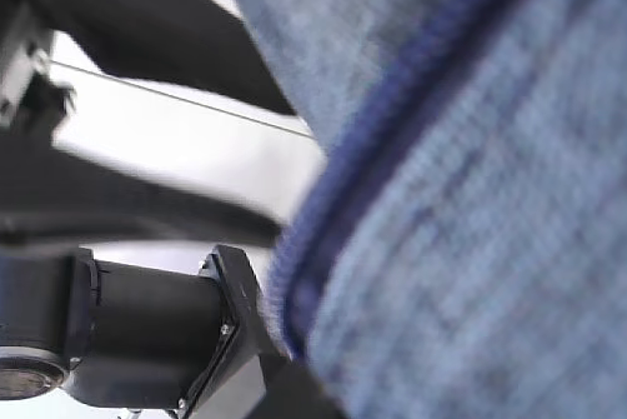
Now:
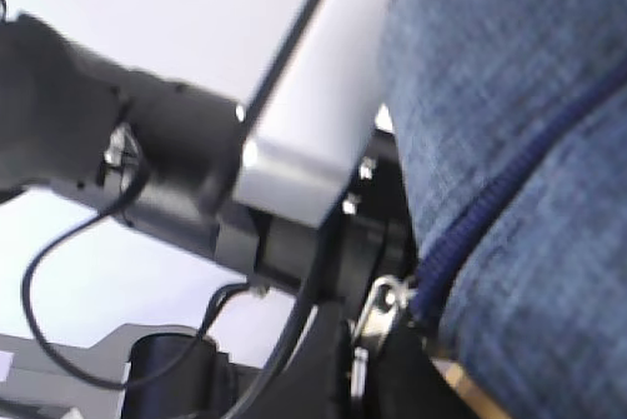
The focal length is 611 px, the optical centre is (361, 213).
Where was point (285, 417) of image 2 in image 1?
on the gripper
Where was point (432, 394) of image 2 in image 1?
on the gripper
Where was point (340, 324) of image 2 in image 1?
on the gripper
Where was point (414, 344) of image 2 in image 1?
on the gripper
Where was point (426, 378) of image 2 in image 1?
on the gripper
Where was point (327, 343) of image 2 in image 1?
on the gripper
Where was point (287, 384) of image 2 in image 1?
on the gripper
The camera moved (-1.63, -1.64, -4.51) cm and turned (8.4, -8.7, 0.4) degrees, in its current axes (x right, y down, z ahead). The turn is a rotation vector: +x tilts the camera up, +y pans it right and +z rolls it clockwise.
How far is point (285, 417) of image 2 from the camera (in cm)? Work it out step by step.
In image 1: it moves with the camera, so can't triangulate
Depth ≈ 7.8 cm
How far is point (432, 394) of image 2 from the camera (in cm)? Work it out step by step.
In image 1: it moves with the camera, so can't triangulate
Depth ≈ 8.4 cm
